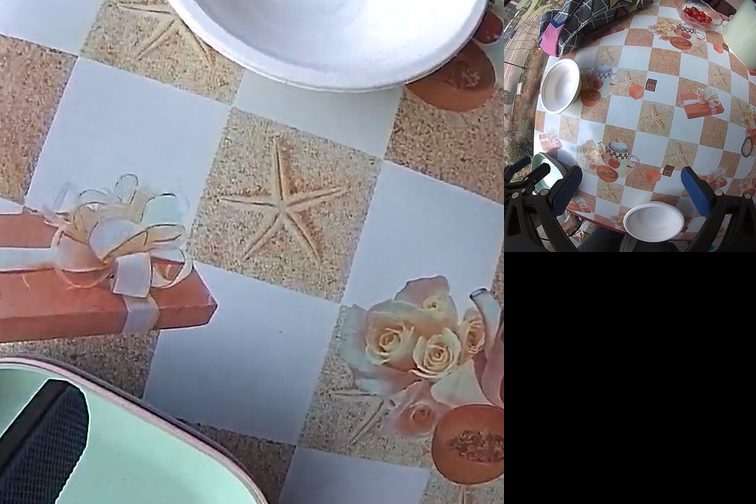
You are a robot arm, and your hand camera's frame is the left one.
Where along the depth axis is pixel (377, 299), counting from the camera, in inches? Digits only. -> 8.4
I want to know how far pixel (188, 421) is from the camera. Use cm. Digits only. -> 20.5
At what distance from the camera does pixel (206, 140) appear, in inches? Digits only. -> 8.1
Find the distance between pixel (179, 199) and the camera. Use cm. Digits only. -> 20.3
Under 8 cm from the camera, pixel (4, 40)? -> No
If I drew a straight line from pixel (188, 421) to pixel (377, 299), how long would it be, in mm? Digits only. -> 91
